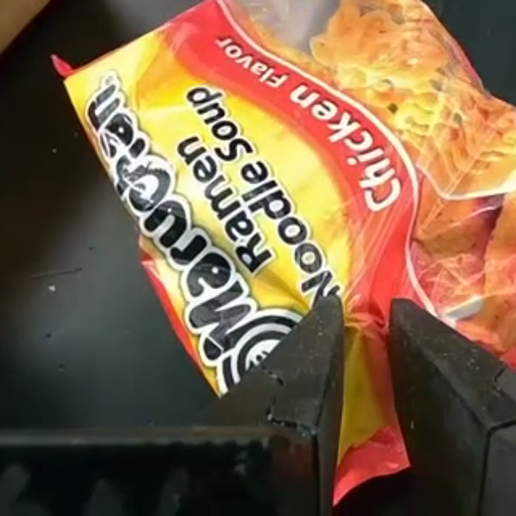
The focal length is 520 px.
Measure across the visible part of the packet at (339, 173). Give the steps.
True span ≈ 9.2 cm
Endpoints: (176, 332), (462, 55)
Span in pixels = √((462 - 176)² + (332 - 55)²) = 398 px
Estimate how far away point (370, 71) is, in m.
0.121
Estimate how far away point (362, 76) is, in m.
0.120
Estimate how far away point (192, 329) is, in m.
0.104
